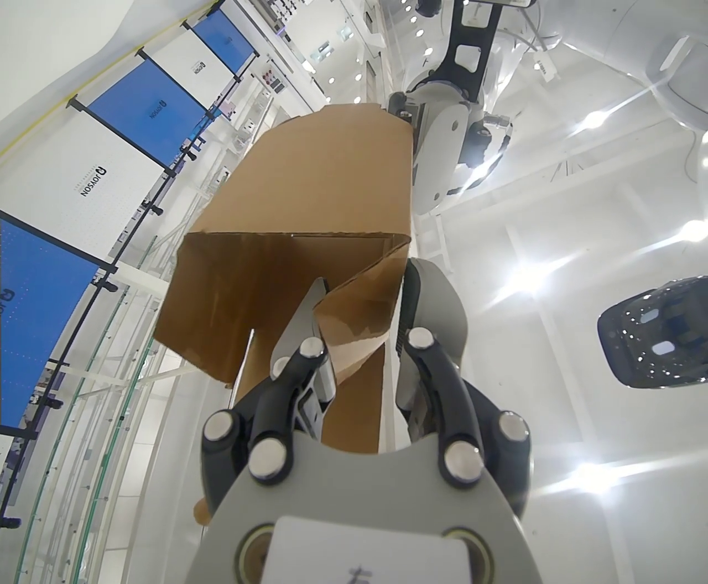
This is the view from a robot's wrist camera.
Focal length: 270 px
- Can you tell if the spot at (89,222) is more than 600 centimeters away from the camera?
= No
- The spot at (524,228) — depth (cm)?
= 417.5
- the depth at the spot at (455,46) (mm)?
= 206
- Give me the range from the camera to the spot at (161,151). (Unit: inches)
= 124.9
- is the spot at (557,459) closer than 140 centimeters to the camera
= No
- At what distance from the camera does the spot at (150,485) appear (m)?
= 3.881
